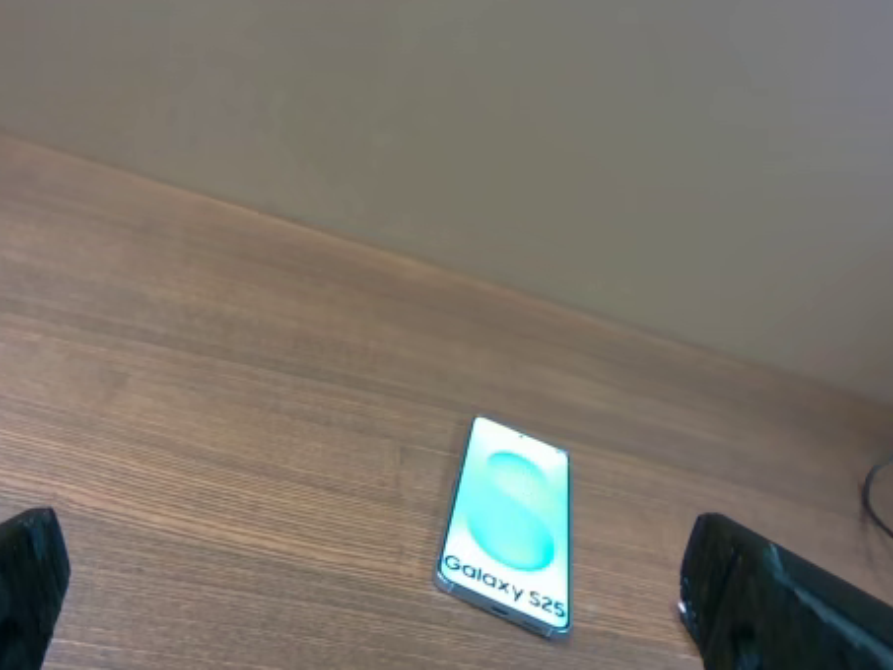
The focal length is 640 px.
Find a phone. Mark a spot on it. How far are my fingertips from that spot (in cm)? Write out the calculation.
Where the fingertips would meet: pixel (379, 543), depth: about 9.5 cm
Phone: pixel (505, 562), depth: about 33.2 cm
Forward = object depth - fingertip depth = 33.2 - 9.5 = 23.7 cm
Right of the fingertips: about 6.3 cm
Down from the fingertips: about 9.4 cm
Distance = sqrt(forward^2 + right^2 + down^2) = sqrt(23.7^2 + 6.3^2 + 9.4^2) = 26.3 cm
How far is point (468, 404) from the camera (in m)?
0.45
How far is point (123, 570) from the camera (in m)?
0.26
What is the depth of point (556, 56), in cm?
54.0
